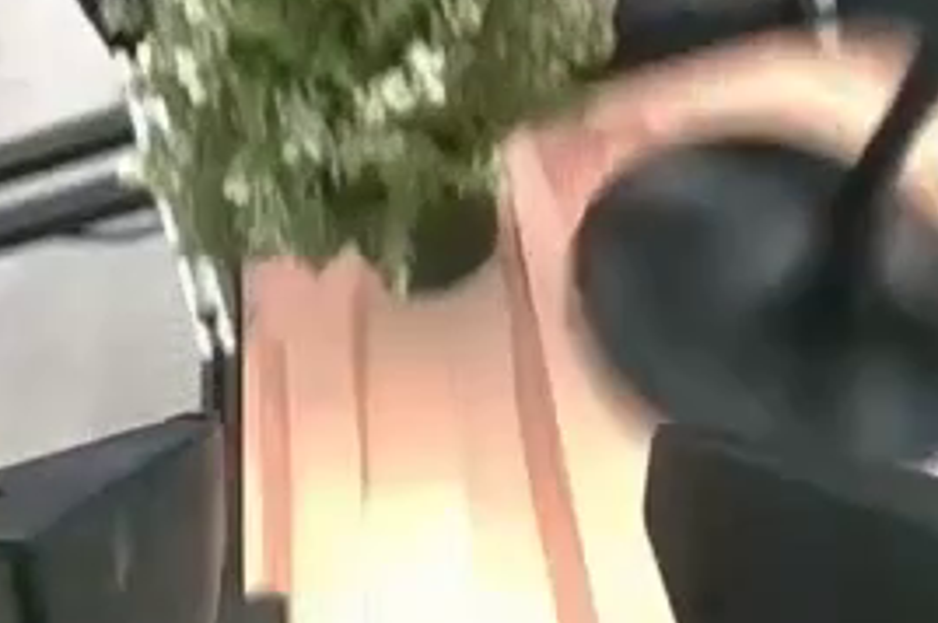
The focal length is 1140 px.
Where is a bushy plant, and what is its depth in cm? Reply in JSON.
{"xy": [351, 26], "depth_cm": 40.6}
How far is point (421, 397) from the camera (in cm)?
51.2
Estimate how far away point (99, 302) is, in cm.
188.2
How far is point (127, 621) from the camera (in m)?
0.08
